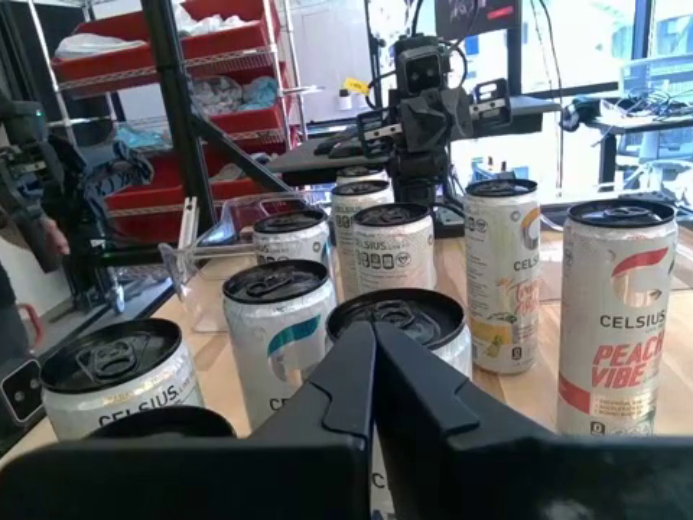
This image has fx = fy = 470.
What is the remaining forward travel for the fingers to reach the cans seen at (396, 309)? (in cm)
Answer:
It's 7.6 centimeters.
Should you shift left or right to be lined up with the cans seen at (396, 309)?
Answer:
Going by the photo, right.
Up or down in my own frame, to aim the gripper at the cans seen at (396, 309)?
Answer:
The gripper should go down.
